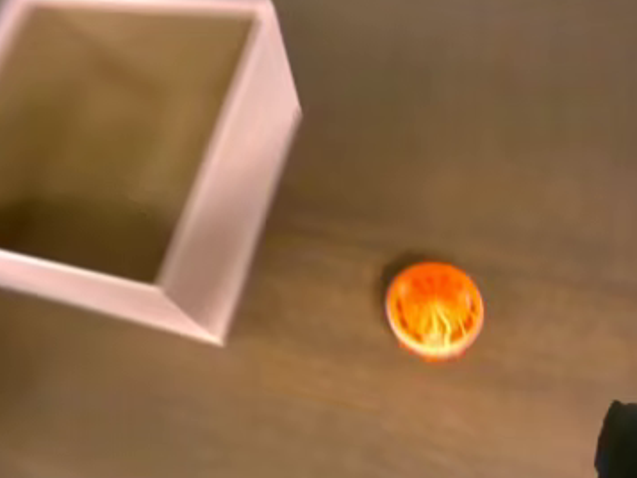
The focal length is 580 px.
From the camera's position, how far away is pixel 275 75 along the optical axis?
1.208 feet

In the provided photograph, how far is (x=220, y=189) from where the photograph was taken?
31.3 centimetres

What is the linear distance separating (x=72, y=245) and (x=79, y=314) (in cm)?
5.5

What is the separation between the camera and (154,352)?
366 mm

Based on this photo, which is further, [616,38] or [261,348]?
[616,38]

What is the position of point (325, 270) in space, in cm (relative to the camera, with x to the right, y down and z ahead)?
(0.4, 2.0, 37.4)

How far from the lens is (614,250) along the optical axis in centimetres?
35.6

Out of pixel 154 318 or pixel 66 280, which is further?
pixel 154 318

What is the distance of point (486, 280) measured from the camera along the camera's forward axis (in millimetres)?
358

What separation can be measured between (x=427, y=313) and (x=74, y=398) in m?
0.229

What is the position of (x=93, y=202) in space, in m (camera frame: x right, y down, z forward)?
(-0.168, -0.027, 0.420)

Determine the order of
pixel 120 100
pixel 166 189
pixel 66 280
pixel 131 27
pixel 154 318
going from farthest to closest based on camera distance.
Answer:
1. pixel 120 100
2. pixel 166 189
3. pixel 131 27
4. pixel 154 318
5. pixel 66 280

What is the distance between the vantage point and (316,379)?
346 millimetres

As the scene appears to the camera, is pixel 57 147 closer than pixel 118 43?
No

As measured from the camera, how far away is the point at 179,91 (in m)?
0.444

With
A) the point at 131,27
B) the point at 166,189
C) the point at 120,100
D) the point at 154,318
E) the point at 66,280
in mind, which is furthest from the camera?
the point at 120,100

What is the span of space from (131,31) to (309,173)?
15.6 centimetres

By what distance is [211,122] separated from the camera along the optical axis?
43.5 centimetres

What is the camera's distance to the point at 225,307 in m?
0.362

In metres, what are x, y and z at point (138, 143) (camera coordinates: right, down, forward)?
(-0.139, -0.073, 0.436)

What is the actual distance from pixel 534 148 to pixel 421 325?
5.86 inches

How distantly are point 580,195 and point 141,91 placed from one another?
326 mm
